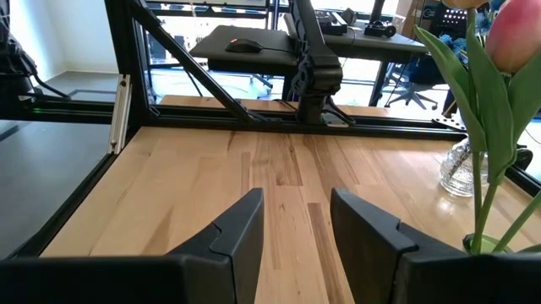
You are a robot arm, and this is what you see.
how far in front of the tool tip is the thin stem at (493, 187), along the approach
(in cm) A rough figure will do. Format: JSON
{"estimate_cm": 7}
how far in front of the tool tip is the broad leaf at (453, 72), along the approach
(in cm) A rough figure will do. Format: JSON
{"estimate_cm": 8}
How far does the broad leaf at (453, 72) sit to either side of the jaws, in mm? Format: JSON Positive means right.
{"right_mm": 102}
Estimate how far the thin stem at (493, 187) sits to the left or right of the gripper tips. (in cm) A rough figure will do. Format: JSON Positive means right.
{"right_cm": 13}
